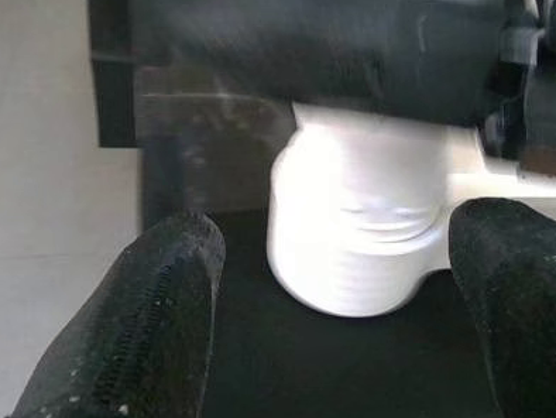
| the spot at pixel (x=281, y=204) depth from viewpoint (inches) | 7.9 |
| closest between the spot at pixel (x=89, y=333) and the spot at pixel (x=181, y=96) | spot at pixel (x=89, y=333) |
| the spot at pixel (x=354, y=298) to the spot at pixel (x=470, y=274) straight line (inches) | 4.6 |
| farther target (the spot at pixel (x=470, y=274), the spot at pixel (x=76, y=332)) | spot at pixel (x=470, y=274) |
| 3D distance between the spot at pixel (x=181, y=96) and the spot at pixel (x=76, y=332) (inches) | 9.0 |
